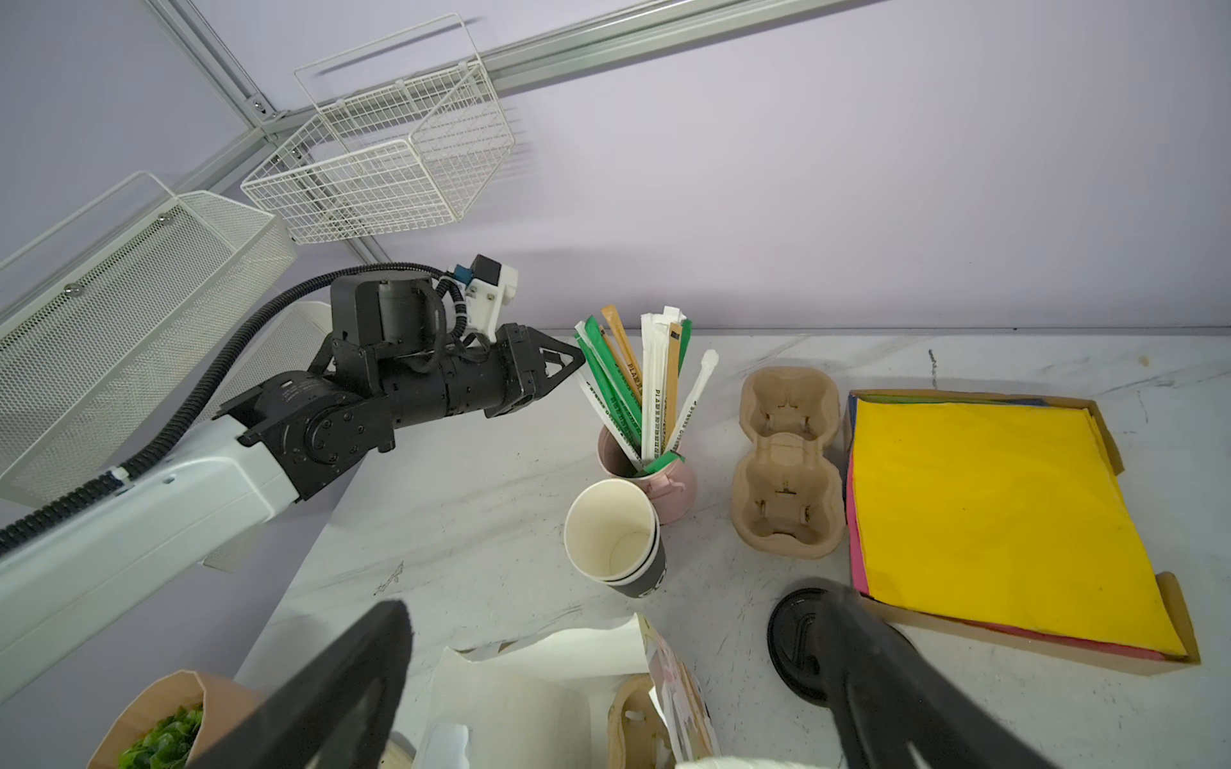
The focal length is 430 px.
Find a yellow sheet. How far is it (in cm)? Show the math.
Pixel: (997, 535)
Edges: (1014, 625), (1027, 406)
Apparent size = √((1027 − 1014)² + (625 − 406)²) = 219 px
Real size ≈ 19.8 cm
Distance from the camera = focal length × real size / apparent size = 430 × 19.8 / 219 = 38.9 cm
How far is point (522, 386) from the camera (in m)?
0.387
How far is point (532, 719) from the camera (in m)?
0.325
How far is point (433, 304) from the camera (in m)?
0.335
